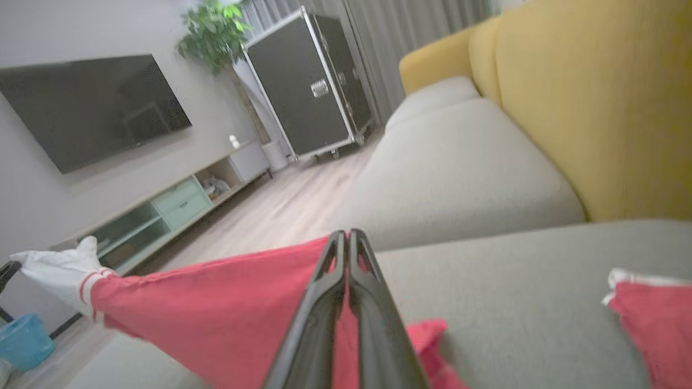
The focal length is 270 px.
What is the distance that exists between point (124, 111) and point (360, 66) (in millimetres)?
2508

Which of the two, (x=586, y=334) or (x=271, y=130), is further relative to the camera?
(x=271, y=130)

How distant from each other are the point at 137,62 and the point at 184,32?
900 millimetres

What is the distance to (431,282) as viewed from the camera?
1.198ft

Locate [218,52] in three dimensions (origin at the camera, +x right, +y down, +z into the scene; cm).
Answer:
(-141.9, -157.4, 311.2)

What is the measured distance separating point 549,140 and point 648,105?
1.042ft

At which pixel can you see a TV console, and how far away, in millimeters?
(168, 212), 2100 millimeters

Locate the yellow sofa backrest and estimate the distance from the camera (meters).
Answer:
[599,107], 0.430 meters

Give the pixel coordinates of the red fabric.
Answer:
(228,306)

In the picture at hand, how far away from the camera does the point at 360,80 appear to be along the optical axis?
3.423 m

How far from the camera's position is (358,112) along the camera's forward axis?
2992mm

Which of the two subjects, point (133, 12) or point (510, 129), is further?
point (133, 12)

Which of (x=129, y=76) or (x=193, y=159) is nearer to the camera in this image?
(x=129, y=76)

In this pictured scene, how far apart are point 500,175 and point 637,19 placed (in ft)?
1.079

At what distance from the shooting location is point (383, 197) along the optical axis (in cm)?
72.3

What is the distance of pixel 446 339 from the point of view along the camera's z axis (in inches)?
10.95

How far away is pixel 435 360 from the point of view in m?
0.236

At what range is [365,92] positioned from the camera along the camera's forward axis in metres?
3.539

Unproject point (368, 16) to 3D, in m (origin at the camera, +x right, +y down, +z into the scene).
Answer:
(0.254, -2.011, 3.221)

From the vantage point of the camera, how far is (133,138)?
2.222 metres
